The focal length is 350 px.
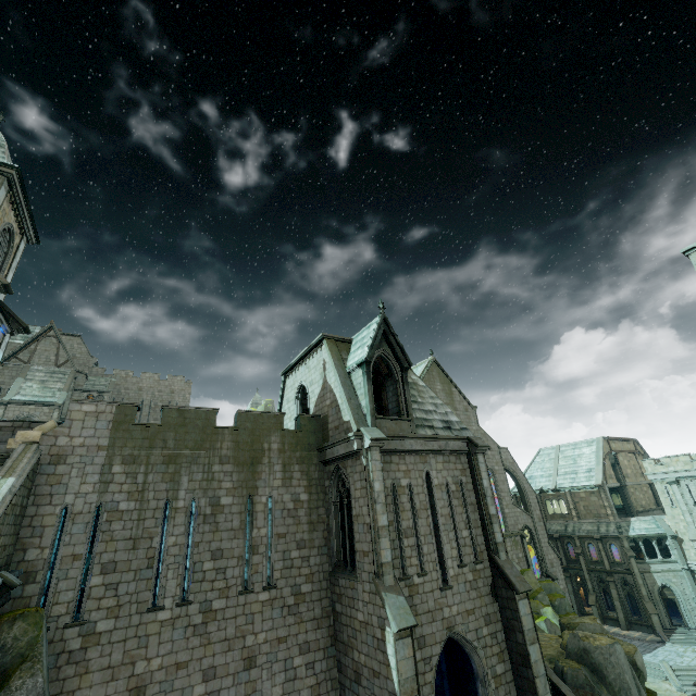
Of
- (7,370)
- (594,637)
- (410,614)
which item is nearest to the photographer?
(410,614)

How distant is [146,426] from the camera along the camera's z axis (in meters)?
14.4

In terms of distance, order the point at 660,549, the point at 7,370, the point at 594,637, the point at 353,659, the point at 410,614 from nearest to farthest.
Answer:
the point at 410,614
the point at 353,659
the point at 594,637
the point at 7,370
the point at 660,549

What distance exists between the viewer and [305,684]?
13.3 metres

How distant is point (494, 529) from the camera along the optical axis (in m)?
16.6

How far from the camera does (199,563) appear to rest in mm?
13477

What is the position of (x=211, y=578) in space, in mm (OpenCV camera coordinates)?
(-5291, 8917, 13492)

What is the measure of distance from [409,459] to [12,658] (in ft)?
45.9

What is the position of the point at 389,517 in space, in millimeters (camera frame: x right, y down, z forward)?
(1761, 7111, 14633)

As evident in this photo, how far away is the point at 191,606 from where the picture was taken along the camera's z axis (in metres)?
12.8

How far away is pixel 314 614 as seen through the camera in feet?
48.1

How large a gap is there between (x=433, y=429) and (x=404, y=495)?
3.88 metres

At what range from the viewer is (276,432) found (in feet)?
56.2

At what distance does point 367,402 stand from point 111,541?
1100 cm

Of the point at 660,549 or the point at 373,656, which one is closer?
the point at 373,656

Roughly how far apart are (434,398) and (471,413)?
2593 centimetres

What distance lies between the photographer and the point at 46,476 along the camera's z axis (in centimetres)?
1224

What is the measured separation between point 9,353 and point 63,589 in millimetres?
39747

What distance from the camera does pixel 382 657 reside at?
12.0 meters

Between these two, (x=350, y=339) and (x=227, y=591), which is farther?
(x=350, y=339)

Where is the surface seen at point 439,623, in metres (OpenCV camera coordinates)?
(3.66, 10.99, 13.88)

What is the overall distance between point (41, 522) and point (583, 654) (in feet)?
86.7

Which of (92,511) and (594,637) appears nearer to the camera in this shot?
(92,511)
